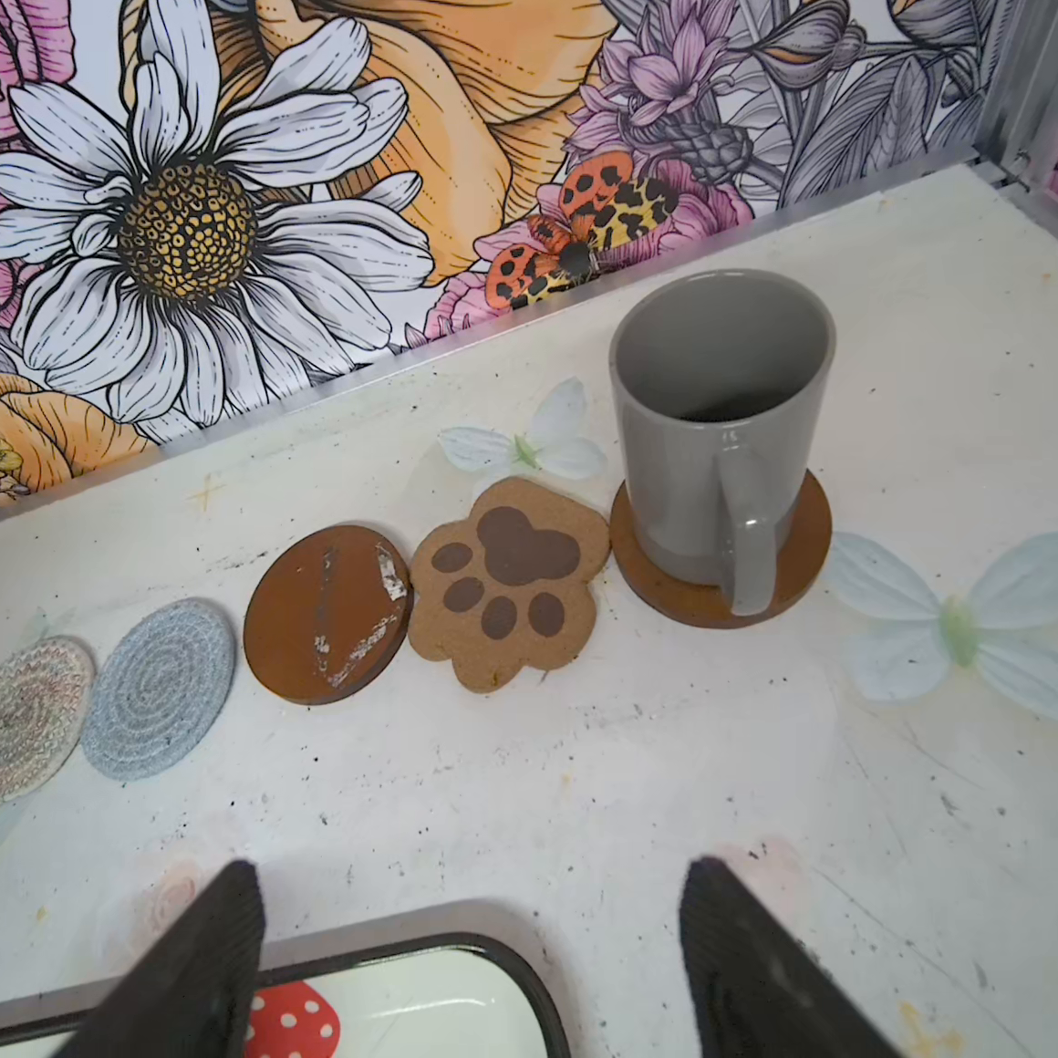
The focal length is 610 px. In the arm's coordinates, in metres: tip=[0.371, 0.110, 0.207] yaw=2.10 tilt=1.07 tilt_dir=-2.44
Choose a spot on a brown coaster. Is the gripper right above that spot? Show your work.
Brown coaster: at (679, 592)
Spot straight below the gripper: (610, 942)
Gap right in the picture ≈ 0.055 m
Gap up in the picture ≈ 0.142 m
Picture right, in the arm's axes = (cos(yaw), sin(yaw)) = (cos(2.10), sin(2.10)) = (-0.505, 0.863)
Picture up, in the arm's axes = (-sin(yaw), cos(yaw)) = (-0.863, -0.505)
Move = gap right · picture right + gap up · picture up = 0.055 · (-0.505, 0.863) + 0.142 · (-0.863, -0.505) = (-0.150, -0.024) m
Goal = tip + move = (0.371, 0.110) + (-0.150, -0.024) = (0.221, 0.086) m
Distance to move = √((-0.150)² + (-0.024)²) = 0.152 m
Lined up (within 0.02 m)? 0.152 ≥ 0.02, so no
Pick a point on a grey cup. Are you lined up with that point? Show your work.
Grey cup: at (712, 436)
Spot straight below the gripper: (610, 942)
Gap right in the picture ≈ 0.069 m
Gap up in the picture ≈ 0.139 m
Picture right, in the arm's axes = (cos(yaw), sin(yaw)) = (cos(2.10), sin(2.10)) = (-0.505, 0.863)
Picture up, in the arm's axes = (-sin(yaw), cos(yaw)) = (-0.863, -0.505)
Move = gap right · picture right + gap up · picture up = 0.069 · (-0.505, 0.863) + 0.139 · (-0.863, -0.505) = (-0.155, -0.011) m
Goal = tip + move = (0.371, 0.110) + (-0.155, -0.011) = (0.216, 0.099) m
Distance to move = √((-0.155)² + (-0.011)²) = 0.155 m
Lined up (within 0.02 m)? 0.155 ≥ 0.02, so no
